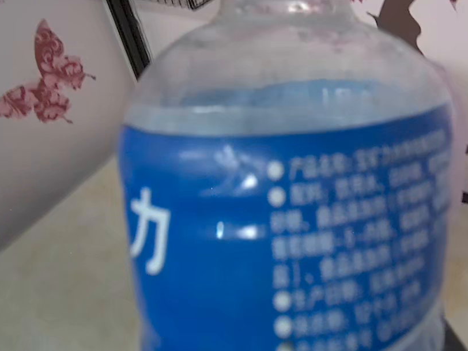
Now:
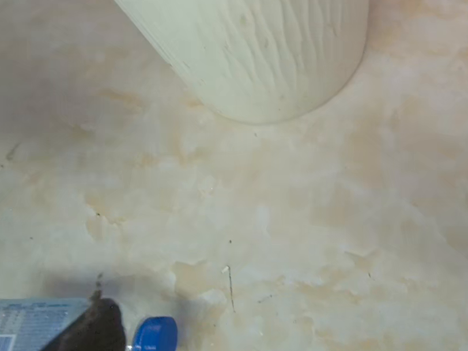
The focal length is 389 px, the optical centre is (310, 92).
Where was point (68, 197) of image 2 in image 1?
out of view
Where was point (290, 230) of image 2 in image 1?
out of view
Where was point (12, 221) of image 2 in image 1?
out of view
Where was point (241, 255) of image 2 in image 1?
out of view
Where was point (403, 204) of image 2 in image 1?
out of view
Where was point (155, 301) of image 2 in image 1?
out of view
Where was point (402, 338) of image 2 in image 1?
out of view
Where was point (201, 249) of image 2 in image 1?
out of view
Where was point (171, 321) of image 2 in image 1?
out of view
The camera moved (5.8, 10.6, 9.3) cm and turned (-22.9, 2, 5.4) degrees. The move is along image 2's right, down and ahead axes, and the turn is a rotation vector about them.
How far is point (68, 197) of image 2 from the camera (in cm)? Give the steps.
Match in image 1: out of view, so can't triangulate
Depth by eye ≈ 38.8 cm
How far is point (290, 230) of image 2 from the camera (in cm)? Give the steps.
Match in image 1: out of view, so can't triangulate
Depth by eye ≈ 33.9 cm
